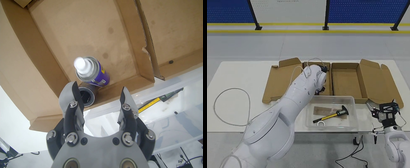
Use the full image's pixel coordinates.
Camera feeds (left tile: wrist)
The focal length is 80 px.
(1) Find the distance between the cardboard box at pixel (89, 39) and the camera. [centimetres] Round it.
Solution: 19 centimetres
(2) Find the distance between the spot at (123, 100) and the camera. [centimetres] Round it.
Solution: 11 centimetres
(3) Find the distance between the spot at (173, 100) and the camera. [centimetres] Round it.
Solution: 23 centimetres
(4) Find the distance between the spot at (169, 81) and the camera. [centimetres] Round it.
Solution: 14 centimetres
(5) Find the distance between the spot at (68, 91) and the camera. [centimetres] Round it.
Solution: 11 centimetres
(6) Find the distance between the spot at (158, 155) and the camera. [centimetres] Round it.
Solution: 49 centimetres
